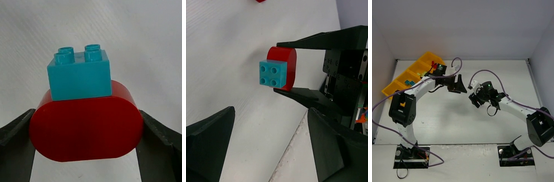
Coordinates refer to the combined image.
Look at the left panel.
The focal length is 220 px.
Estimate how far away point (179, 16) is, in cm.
22.8
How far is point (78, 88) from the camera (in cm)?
11.0
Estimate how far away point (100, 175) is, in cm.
22.6
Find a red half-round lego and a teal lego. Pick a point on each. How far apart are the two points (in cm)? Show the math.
Red half-round lego: pixel (86, 127), depth ~ 11.7 cm
Teal lego: pixel (79, 75), depth ~ 10.9 cm
Offset in the image plane ~ 2.7 cm
Depth offset = 11.7 - 10.9 = 0.8 cm
Total distance = sqrt(offset in the image plane**2 + depth offset**2) = sqrt(2.7**2 + 0.8**2) = 2.8 cm
